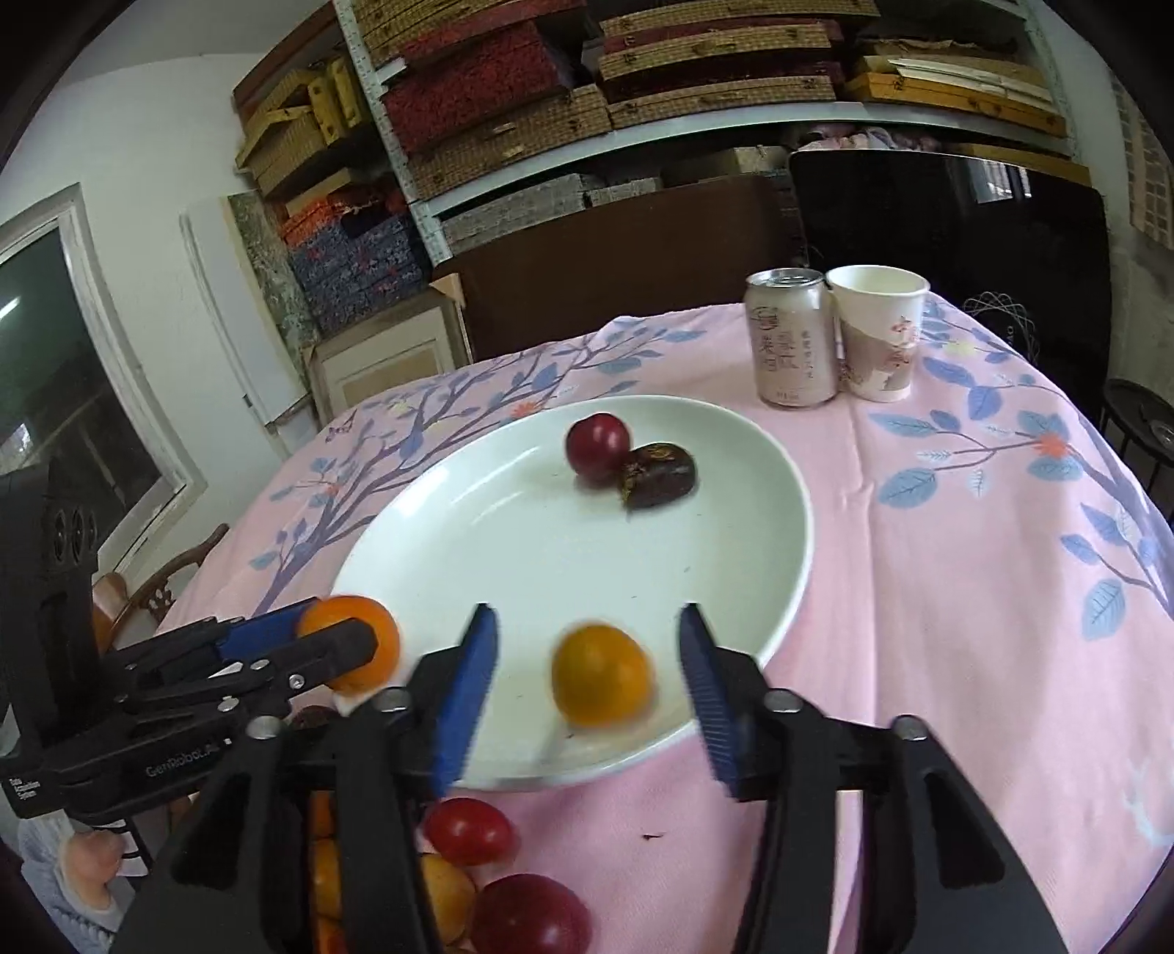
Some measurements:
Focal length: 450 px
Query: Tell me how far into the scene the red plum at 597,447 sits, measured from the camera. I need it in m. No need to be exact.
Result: 0.26m
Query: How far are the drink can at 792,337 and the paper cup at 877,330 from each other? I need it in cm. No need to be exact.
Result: 6cm
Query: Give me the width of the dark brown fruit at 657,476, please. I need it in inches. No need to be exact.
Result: 2in
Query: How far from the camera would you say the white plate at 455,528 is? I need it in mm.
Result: 288mm
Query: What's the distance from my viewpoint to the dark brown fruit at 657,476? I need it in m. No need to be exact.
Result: 0.24m
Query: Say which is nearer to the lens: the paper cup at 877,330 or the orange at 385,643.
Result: the orange
